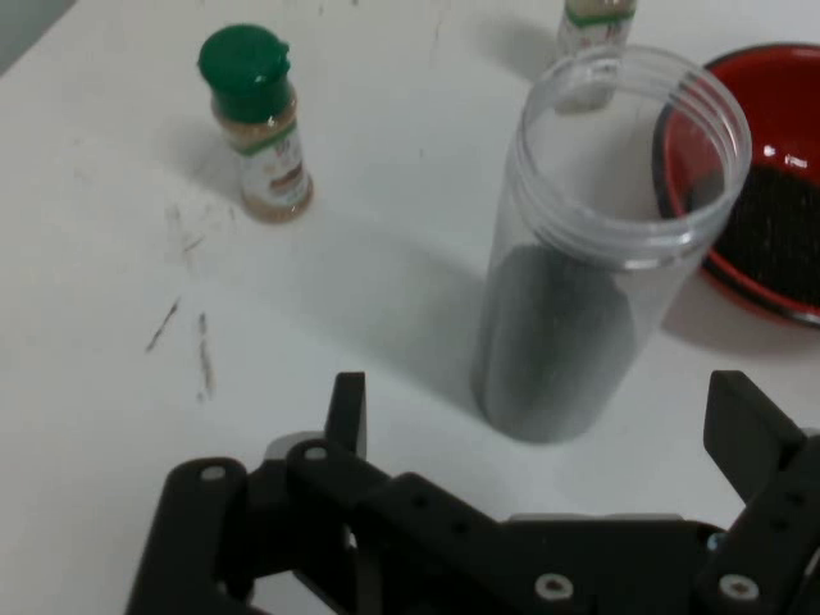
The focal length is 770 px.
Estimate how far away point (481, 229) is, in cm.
40.7
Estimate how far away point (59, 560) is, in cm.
33.4
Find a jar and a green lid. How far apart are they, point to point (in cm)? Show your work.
Jar: pixel (591, 268), depth ≈ 21.3 cm
Green lid: pixel (244, 60), depth ≈ 32.6 cm
Gap across the image ≈ 15.1 cm
Depth gap = 32.6 - 21.3 = 11.3 cm
Straight-line distance = √(gap across the image² + depth gap²) = √(15.1² + 11.3²) = 18.9 cm
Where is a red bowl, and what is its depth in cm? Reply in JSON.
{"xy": [773, 80], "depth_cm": 38.8}
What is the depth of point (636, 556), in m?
0.109
